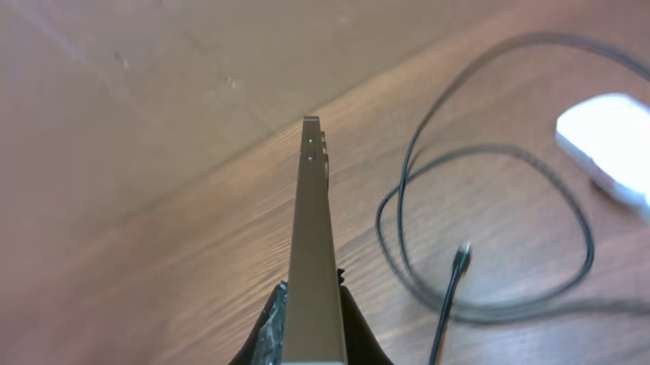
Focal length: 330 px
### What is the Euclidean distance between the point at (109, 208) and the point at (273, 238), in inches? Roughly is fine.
15 inches

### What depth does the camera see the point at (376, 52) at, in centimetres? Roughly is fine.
52 centimetres

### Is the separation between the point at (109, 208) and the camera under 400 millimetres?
no

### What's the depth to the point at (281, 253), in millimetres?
432 millimetres

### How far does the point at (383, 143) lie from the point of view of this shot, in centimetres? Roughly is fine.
46 centimetres

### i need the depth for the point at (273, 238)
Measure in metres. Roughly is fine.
0.45 metres

